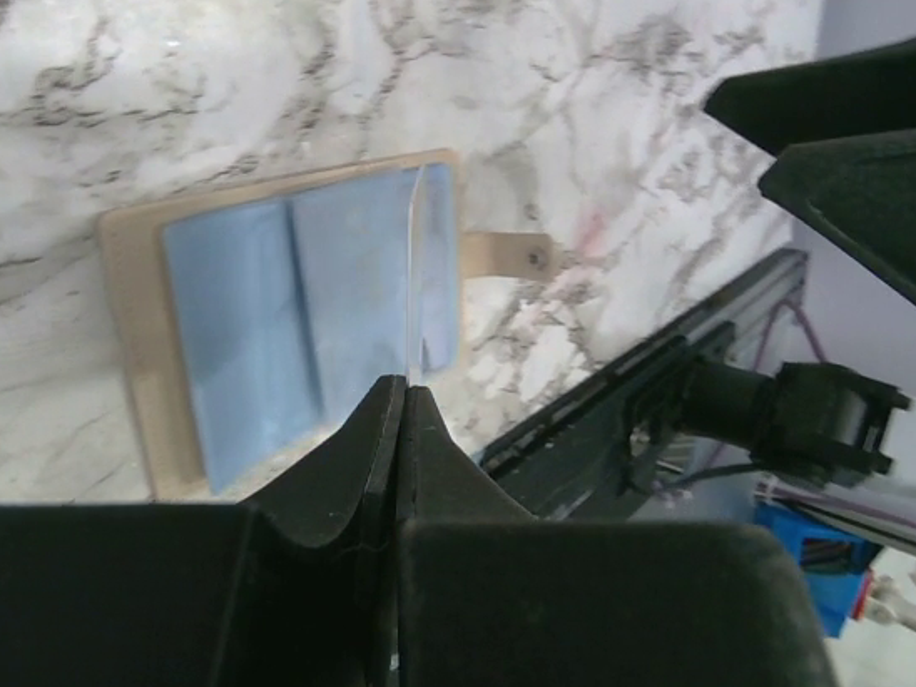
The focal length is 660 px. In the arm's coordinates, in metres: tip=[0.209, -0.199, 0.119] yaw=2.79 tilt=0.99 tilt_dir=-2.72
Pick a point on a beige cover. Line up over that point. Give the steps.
Beige cover: at (134, 264)
Spot straight below the gripper: (186, 327)
Offset right in the image ≈ -0.012 m
Offset up in the image ≈ 0.022 m
Image right, in the arm's axes = (cos(yaw), sin(yaw)) = (cos(2.79), sin(2.79)) = (-0.939, 0.344)
Image up, in the arm's axes = (-sin(yaw), cos(yaw)) = (-0.344, -0.939)
Move = offset right × image right + offset up × image up = -0.012 × (-0.939, 0.344) + 0.022 × (-0.344, -0.939) = (0.004, -0.025) m
Target = tip + move = (0.209, -0.199) + (0.004, -0.025) = (0.213, -0.224) m
Distance to move = √(0.004² + (-0.025)²) = 0.025 m
Lined up before moving (within 0.02 m)? 0.025 ≥ 0.02, so no
